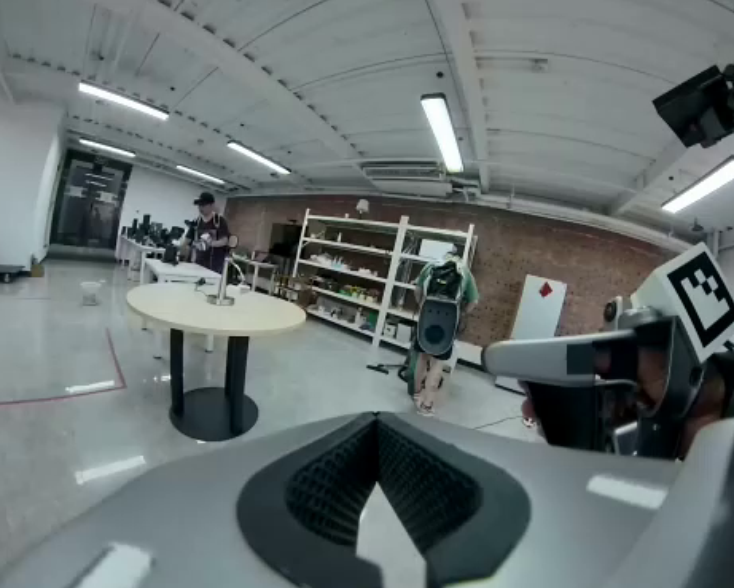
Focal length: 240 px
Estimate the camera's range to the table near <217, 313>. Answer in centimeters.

Relative to the camera, the table near <217, 313> sits at a depth of 105 centimeters.

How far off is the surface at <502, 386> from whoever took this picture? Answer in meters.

The estimated depth of the surface at <502, 386> from the camera is 2.88 meters.

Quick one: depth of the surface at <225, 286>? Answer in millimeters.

From the lens, the surface at <225, 286> is about 1228 millimeters away.

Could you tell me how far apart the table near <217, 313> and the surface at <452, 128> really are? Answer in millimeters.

The real-world distance between the table near <217, 313> and the surface at <452, 128> is approximately 2346 millimeters.

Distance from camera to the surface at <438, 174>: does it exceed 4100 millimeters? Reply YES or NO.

NO

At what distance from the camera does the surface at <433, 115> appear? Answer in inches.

Measured from the camera, the surface at <433, 115> is 69 inches away.

